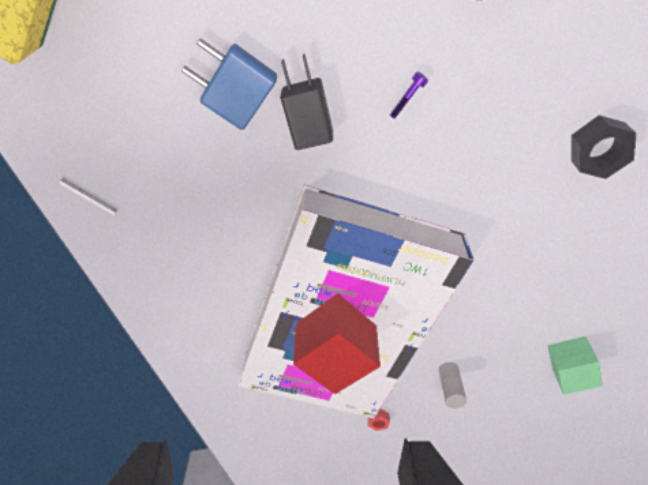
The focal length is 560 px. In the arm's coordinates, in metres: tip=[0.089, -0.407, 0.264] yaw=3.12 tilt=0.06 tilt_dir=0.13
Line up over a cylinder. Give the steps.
Cylinder: at (452, 386)
Going straight down, the gripper lands at: (312, 96)
Offset right in the picture ≈ 0.124 m
Offset up in the picture ≈ -0.236 m
Picture right, in the arm's axes = (cos(yaw), sin(yaw)) = (cos(3.12), sin(3.12)) = (-1.000, 0.022)
Picture up, in the arm's axes = (-sin(yaw), cos(yaw)) = (-0.022, -1.000)
Move = offset right × picture right + offset up × picture up = 0.124 × (-1.000, 0.022) + (-0.236) × (-0.022, -1.000) = (-0.119, 0.239) m
Target = tip + move = (0.089, -0.407) + (-0.119, 0.239) = (-0.030, -0.168) m
Distance to move = √((-0.119)² + 0.239²) = 0.267 m
Lined up before moving (within 0.02 m)? 0.267 ≥ 0.02, so no
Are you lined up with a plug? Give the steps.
Plug: at (306, 111)
Going straight down, the gripper lands at: (312, 96)
Offset right in the picture ≈ -0.003 m
Offset up in the picture ≈ -0.008 m
Picture right, in the arm's axes = (cos(yaw), sin(yaw)) = (cos(3.12), sin(3.12)) = (-1.000, 0.022)
Picture up, in the arm's axes = (-sin(yaw), cos(yaw)) = (-0.022, -1.000)
Move = offset right × picture right + offset up × picture up = -0.003 × (-1.000, 0.022) + (-0.008) × (-0.022, -1.000) = (0.003, 0.008) m
Target = tip + move = (0.089, -0.407) + (0.003, 0.008) = (0.092, -0.399) m
Distance to move = √(0.003² + 0.008²) = 0.009 m
Lined up (within 0.02 m)? 0.009 < 0.02, so yes
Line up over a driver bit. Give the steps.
Driver bit: at (87, 196)
Going straight down, the gripper lands at: (312, 96)
Offset right in the picture ≈ -0.156 m
Offset up in the picture ≈ -0.080 m
Picture right, in the arm's axes = (cos(yaw), sin(yaw)) = (cos(3.12), sin(3.12)) = (-1.000, 0.022)
Picture up, in the arm's axes = (-sin(yaw), cos(yaw)) = (-0.022, -1.000)
Move = offset right × picture right + offset up × picture up = -0.156 × (-1.000, 0.022) + (-0.080) × (-0.022, -1.000) = (0.158, 0.077) m
Target = tip + move = (0.089, -0.407) + (0.158, 0.077) = (0.247, -0.330) m
Distance to move = √(0.158² + 0.077²) = 0.176 m
Lined up before moving (within 0.02 m)? 0.176 ≥ 0.02, so no
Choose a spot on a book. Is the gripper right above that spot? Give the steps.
Book: at (370, 275)
Going straight down, the gripper lands at: (312, 96)
Offset right in the picture ≈ 0.045 m
Offset up in the picture ≈ -0.119 m
Picture right, in the arm's axes = (cos(yaw), sin(yaw)) = (cos(3.12), sin(3.12)) = (-1.000, 0.022)
Picture up, in the arm's axes = (-sin(yaw), cos(yaw)) = (-0.022, -1.000)
Move = offset right × picture right + offset up × picture up = 0.045 × (-1.000, 0.022) + (-0.119) × (-0.022, -1.000) = (-0.042, 0.120) m
Target = tip + move = (0.089, -0.407) + (-0.042, 0.120) = (0.047, -0.287) m
Distance to move = √((-0.042)² + 0.120²) = 0.127 m
Lined up (within 0.02 m)? 0.127 ≥ 0.02, so no
